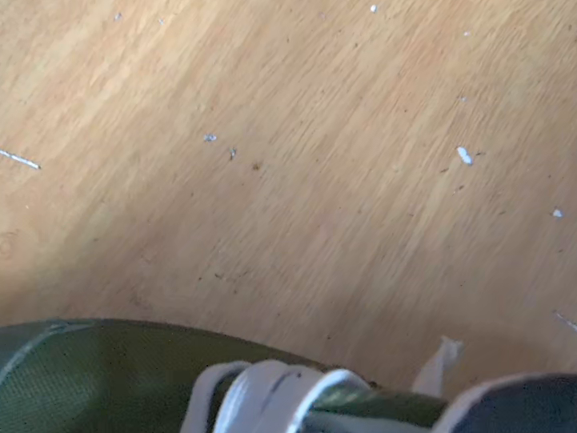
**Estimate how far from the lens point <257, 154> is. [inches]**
roughly 9.0 inches

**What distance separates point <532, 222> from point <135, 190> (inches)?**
roughly 6.4 inches

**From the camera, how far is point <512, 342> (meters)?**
roughly 0.216 meters

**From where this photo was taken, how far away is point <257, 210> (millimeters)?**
roughly 220 millimeters

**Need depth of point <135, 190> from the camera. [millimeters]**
roughly 216 millimeters

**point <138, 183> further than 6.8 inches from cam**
yes

